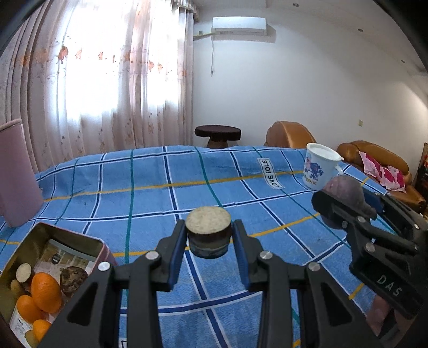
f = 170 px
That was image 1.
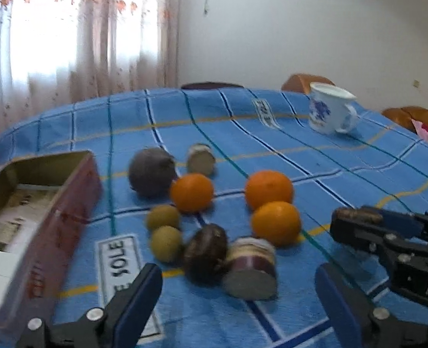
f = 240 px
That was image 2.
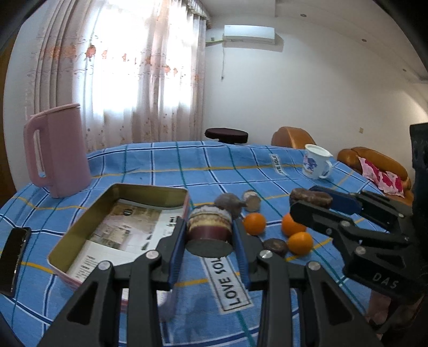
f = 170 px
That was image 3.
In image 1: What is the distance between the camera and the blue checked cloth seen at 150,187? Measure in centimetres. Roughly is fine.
~31 centimetres
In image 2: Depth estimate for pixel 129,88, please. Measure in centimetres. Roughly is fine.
~170 centimetres
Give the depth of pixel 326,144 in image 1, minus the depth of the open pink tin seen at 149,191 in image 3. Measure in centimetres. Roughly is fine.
182 centimetres
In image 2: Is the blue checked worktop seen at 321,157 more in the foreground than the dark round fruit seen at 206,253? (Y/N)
N
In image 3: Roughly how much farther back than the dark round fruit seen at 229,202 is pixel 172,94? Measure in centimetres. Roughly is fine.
~141 centimetres
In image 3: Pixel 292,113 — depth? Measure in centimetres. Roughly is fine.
~216 centimetres
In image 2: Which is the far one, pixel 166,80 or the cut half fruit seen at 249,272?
pixel 166,80
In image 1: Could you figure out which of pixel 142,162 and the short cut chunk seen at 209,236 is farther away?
pixel 142,162
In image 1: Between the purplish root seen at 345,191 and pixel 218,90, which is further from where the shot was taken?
pixel 218,90
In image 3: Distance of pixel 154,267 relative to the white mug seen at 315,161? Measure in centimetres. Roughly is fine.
~53 centimetres
